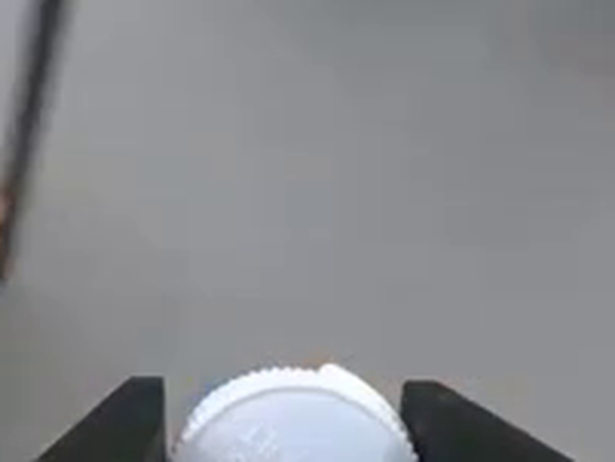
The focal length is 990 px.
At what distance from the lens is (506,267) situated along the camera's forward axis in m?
0.36

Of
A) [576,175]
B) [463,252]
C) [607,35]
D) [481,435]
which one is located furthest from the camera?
[607,35]

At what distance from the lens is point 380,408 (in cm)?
9.6

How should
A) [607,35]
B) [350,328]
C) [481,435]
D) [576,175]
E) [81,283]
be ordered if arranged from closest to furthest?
[481,435]
[81,283]
[350,328]
[576,175]
[607,35]

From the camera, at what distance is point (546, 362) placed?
0.35 m

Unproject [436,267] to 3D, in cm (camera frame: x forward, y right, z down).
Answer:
(34.9, 4.3, 1.3)

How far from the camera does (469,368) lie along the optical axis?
335mm

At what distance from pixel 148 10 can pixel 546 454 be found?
0.971ft

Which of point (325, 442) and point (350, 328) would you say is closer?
point (325, 442)

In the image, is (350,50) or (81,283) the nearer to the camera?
(81,283)

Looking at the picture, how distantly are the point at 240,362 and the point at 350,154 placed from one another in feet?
0.30

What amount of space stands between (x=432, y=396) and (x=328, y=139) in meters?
0.26

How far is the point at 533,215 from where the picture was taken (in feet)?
1.22

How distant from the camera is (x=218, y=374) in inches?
11.97

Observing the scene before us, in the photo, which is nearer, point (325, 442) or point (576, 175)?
point (325, 442)

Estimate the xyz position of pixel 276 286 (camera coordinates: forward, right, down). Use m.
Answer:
(0.325, -0.011, 0.018)

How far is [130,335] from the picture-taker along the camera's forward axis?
300 millimetres

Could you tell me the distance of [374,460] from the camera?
0.310ft

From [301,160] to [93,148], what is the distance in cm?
7.3

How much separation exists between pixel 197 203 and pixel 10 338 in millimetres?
78

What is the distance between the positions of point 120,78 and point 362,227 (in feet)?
0.32

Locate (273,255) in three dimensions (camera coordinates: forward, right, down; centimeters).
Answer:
(32.9, -1.2, 0.8)

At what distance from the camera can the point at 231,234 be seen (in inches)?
12.87
